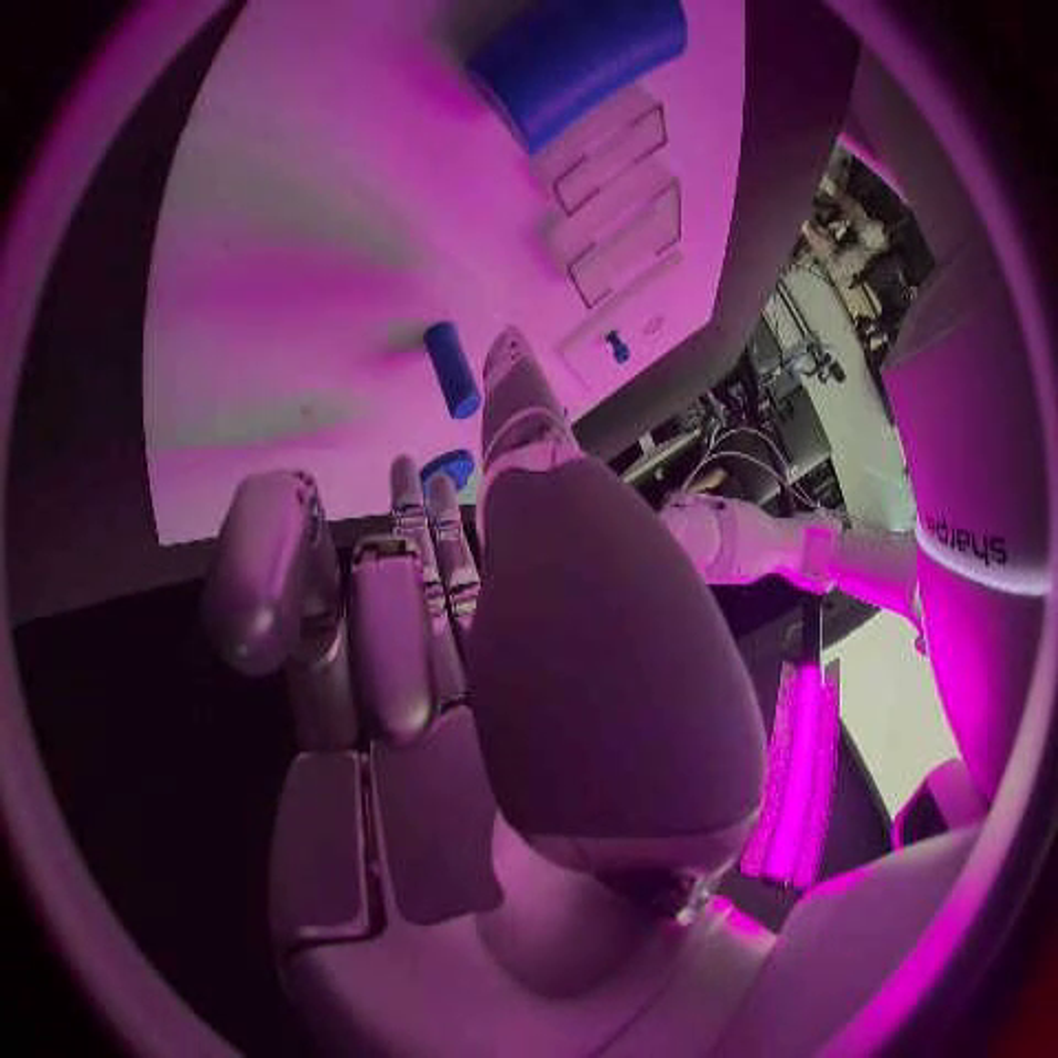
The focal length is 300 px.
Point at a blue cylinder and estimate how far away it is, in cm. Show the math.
Location: (450, 362)
Edge pixels: (437, 325), (469, 415)
Span in pixels = √((469 - 437)² + (415 - 325)²) = 96 px
Real span ≈ 4.1 cm
Depth = focal length · real span / span in pixels = 300 · 4.1 / 96 = 12.8 cm
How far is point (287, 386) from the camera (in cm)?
10.5
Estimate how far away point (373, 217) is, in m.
0.07
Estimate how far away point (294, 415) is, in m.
0.12
